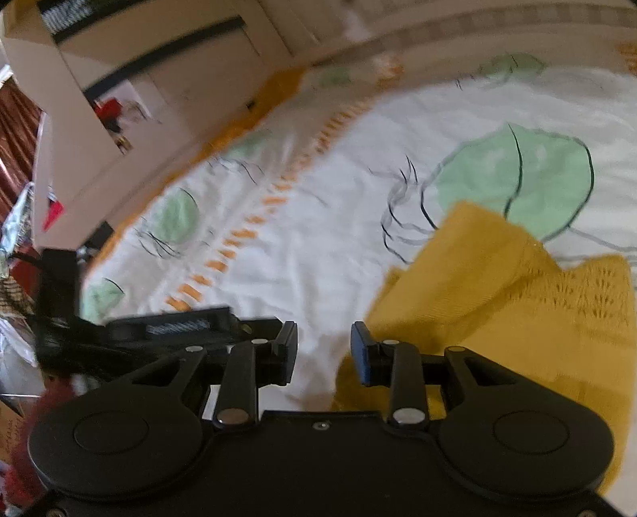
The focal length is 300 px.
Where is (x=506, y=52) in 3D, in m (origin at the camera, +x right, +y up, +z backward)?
(0.530, 0.591, -0.573)

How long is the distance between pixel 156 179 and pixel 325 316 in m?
0.769

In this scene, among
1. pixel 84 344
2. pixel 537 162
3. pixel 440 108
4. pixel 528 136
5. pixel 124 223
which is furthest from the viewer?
pixel 124 223

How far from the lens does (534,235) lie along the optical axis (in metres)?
0.221

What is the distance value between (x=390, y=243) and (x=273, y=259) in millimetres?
158

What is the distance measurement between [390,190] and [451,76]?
536 millimetres

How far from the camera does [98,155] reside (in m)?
0.642

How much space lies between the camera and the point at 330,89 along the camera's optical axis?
2.855 feet

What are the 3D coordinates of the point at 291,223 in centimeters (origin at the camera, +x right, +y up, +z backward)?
(-4.0, 5.2, -44.4)

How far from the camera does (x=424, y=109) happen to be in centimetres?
54.6

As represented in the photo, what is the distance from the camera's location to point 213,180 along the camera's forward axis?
0.632 meters

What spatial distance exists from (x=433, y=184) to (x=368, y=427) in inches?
14.05

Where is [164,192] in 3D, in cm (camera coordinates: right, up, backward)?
(-38.1, 16.2, -66.0)

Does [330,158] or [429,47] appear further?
[429,47]

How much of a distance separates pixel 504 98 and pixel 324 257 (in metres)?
0.461

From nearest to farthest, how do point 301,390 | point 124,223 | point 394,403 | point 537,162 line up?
point 394,403, point 301,390, point 537,162, point 124,223

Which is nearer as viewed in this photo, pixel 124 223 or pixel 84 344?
pixel 84 344

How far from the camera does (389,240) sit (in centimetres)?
32.1

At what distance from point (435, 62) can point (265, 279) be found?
0.838 meters

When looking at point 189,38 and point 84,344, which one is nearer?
point 84,344

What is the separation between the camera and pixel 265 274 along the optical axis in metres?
0.378

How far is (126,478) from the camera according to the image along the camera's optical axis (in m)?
0.032

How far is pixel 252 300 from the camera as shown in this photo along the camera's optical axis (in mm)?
350
